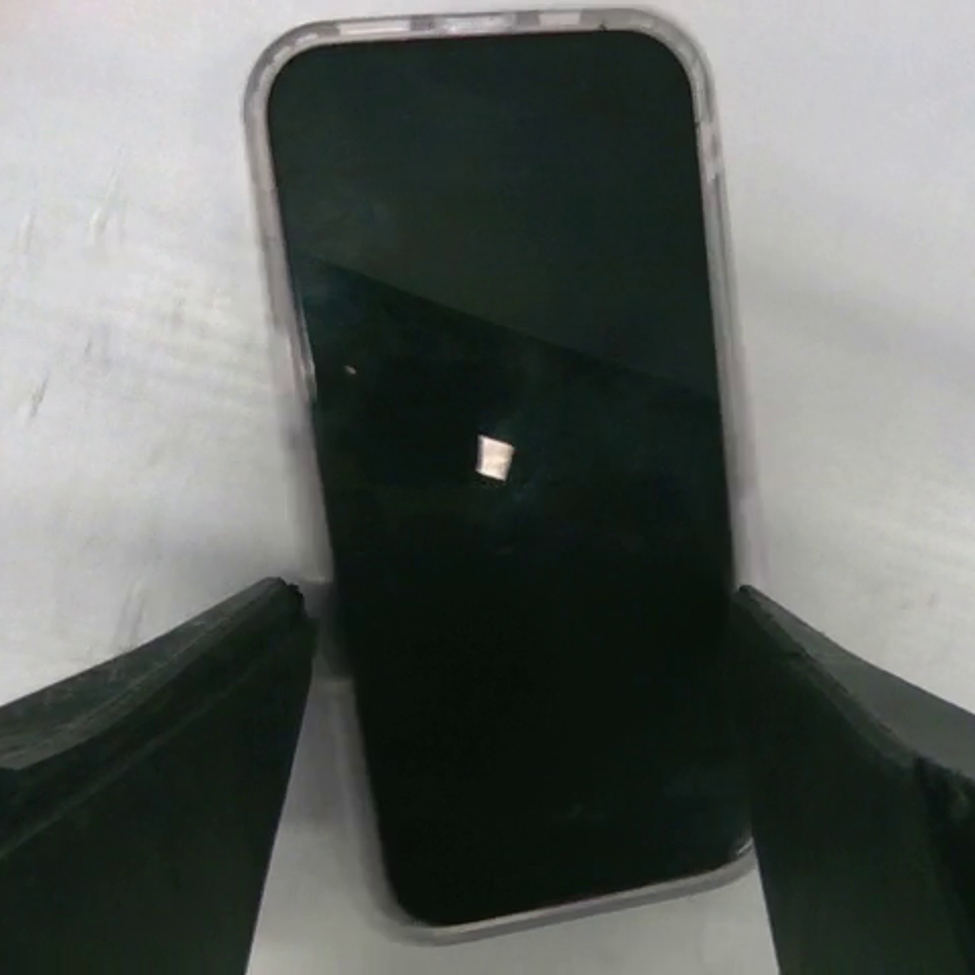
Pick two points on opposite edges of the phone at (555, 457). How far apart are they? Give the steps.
Physical size ~ 7.2 cm
Opposite edges: (318, 487), (733, 435)
Apparent size = sqrt((733 - 318)**2 + (487 - 435)**2) = 418 px
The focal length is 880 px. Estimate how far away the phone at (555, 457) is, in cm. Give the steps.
Distance = focal length * physical size / apparent size = 880 * 7.2 / 418 = 15.2 cm
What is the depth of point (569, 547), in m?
0.154
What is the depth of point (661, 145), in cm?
14.8
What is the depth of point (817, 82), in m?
0.155
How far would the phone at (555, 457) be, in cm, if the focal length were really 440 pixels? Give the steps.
Distance = focal length * physical size / apparent size = 440 * 7.2 / 418 = 7.6 cm
